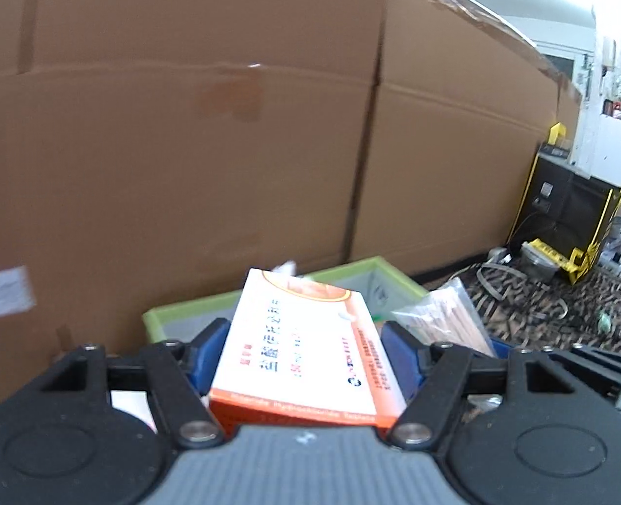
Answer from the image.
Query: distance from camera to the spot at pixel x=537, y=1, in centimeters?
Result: 183.2 centimeters
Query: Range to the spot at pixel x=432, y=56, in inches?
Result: 15.9 inches
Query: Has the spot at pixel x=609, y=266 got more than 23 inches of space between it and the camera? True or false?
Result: true
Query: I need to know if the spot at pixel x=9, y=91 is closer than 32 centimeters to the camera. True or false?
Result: true
